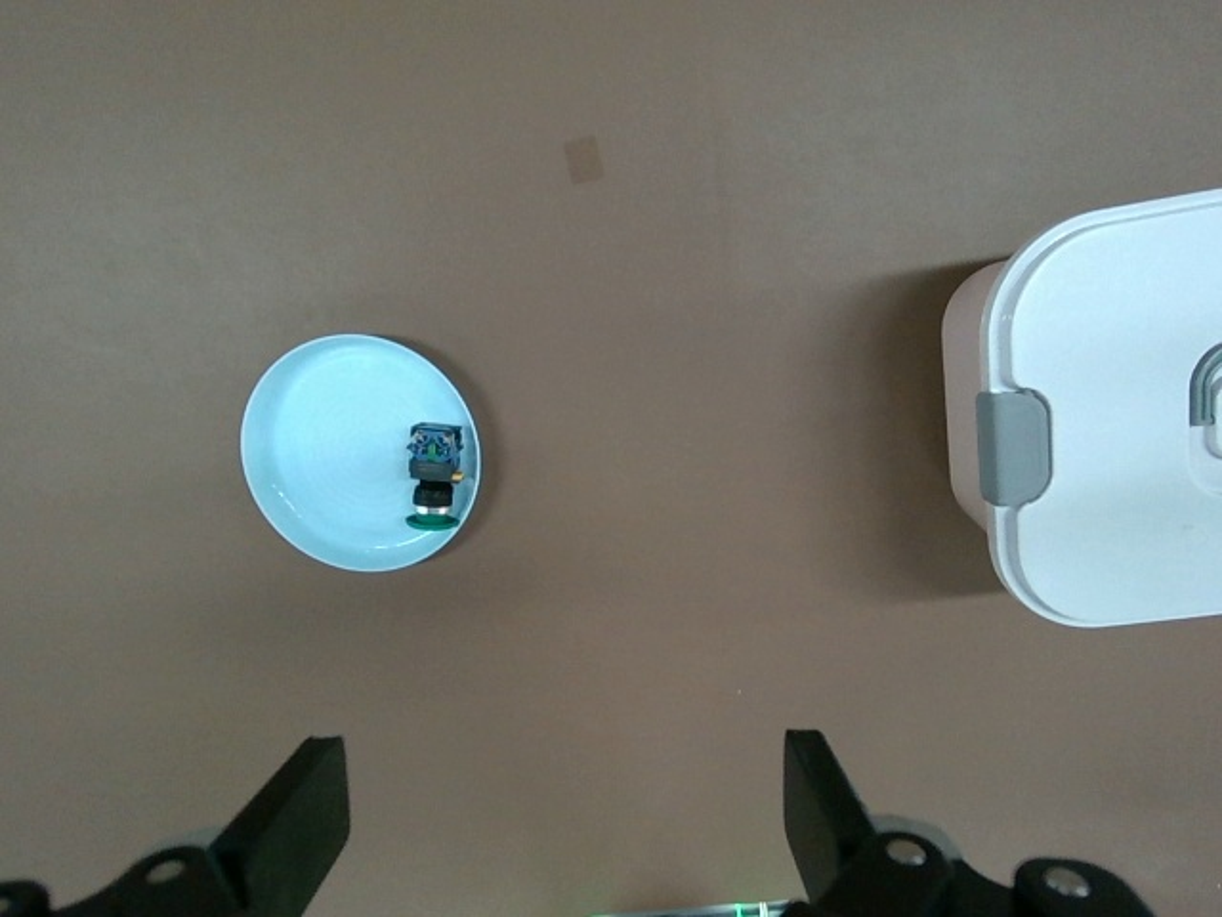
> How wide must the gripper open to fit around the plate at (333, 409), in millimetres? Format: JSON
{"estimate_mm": 185}
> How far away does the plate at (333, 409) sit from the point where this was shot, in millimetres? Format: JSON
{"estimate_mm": 571}
